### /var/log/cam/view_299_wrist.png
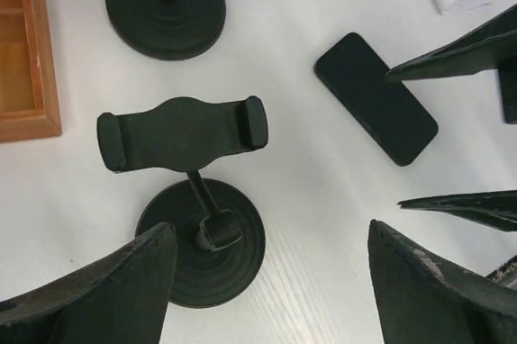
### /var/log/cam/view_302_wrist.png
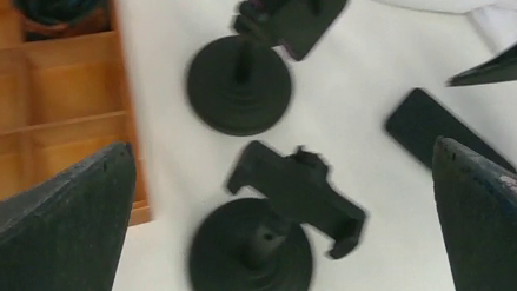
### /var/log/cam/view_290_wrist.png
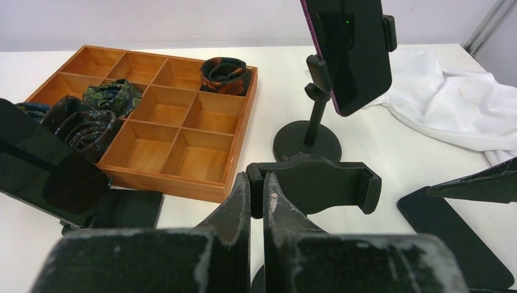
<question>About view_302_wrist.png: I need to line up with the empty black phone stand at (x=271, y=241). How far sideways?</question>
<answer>0.4in to the left</answer>
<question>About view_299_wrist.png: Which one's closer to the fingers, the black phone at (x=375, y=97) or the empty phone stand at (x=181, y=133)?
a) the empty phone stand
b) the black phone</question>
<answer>a</answer>
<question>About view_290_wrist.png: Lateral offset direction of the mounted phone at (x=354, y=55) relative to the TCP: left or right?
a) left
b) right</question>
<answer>b</answer>
